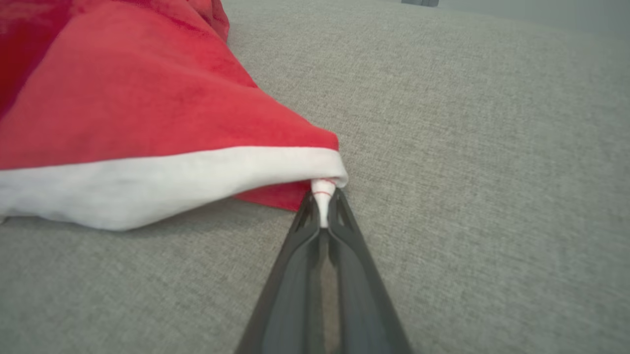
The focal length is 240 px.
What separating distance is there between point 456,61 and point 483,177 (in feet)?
0.270

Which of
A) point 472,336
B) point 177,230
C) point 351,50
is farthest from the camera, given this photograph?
point 351,50

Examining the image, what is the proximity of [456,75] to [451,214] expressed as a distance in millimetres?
87

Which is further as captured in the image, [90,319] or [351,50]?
[351,50]

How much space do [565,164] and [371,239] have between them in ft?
0.294

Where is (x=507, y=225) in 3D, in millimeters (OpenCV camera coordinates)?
(72, 18, 87)

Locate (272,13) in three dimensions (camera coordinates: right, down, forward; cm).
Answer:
(-3.6, -14.6, 21.1)

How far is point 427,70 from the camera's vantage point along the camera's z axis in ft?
0.454

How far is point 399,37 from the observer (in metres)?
0.162

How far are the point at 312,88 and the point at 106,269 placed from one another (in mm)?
135

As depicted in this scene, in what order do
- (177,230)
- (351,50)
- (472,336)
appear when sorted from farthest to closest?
(351,50) > (177,230) > (472,336)

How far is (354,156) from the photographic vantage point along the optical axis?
11.2 centimetres

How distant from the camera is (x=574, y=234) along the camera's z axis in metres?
0.082

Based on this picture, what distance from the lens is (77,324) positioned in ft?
0.295

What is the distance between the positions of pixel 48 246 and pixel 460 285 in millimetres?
180

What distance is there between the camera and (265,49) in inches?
6.92

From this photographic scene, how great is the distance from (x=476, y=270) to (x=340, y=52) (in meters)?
0.144

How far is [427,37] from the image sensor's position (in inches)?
6.27

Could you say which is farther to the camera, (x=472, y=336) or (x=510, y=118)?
(x=510, y=118)

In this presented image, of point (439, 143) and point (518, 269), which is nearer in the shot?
point (518, 269)

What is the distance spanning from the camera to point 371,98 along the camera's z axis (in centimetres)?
13.2

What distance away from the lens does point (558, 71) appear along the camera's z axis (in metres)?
0.128

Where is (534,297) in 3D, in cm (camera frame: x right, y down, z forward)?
(7.2, 3.9, 7.5)
